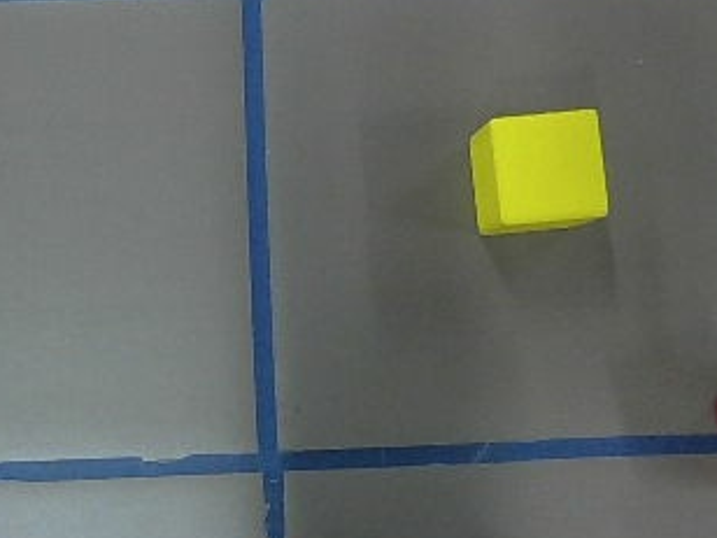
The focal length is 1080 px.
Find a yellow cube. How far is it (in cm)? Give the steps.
Position in the image: (536, 164)
Opposite edges: (472, 178), (604, 165)
Size in pixels = √((604 − 472)² + (178 − 165)²) = 133 px
Real size ≈ 6.0 cm
Distance from the camera = focal length × real size ÷ size in pixels = 1080 × 6.0 ÷ 133 = 48.7 cm
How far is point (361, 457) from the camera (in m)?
0.530
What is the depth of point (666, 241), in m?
0.538
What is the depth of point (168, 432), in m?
0.530
